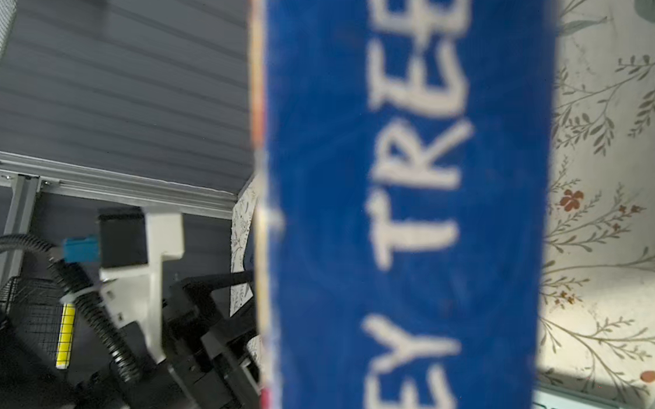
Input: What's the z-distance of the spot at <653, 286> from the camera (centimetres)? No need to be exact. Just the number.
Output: 18
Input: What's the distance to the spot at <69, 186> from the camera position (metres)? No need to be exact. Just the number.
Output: 0.88
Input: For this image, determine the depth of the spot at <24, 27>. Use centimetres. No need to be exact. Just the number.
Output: 59
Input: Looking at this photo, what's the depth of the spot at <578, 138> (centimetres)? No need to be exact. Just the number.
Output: 23
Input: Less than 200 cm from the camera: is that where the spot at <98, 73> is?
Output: Yes
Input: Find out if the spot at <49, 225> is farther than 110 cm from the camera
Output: No
